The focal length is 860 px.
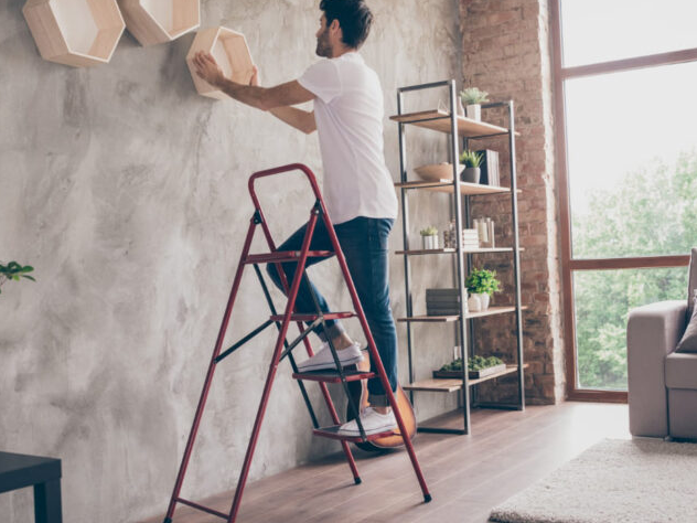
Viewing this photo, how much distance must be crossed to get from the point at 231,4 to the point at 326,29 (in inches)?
19.7

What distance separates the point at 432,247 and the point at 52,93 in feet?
8.78

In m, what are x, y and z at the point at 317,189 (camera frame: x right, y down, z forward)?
(-0.10, -0.23, 2.73)

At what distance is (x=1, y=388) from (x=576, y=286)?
393 cm

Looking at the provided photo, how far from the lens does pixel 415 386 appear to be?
4.50m

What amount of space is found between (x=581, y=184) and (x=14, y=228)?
3.92 meters

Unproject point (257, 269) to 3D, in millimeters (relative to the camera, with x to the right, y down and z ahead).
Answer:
(-349, 32, 3275)

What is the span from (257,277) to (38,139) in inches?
46.4

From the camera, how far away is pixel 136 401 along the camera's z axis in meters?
2.96

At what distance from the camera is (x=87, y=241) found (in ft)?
9.25

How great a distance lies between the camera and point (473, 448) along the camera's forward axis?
4.01 meters

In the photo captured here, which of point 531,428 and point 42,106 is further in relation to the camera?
point 531,428

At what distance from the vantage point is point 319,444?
389 centimetres

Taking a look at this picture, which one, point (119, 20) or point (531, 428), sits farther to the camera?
point (531, 428)

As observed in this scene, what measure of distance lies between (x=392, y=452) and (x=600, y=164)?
2.58m

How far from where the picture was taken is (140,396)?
2.98 m

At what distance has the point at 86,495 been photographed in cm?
276

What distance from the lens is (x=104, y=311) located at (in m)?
2.86

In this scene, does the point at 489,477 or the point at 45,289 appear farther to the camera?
the point at 489,477

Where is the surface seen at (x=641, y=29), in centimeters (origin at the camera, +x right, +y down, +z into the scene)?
(183, -145, 540)

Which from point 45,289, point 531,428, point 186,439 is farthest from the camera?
point 531,428

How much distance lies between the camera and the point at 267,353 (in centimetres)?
363

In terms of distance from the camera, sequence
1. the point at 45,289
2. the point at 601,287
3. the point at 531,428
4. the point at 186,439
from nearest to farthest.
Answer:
the point at 45,289
the point at 186,439
the point at 531,428
the point at 601,287
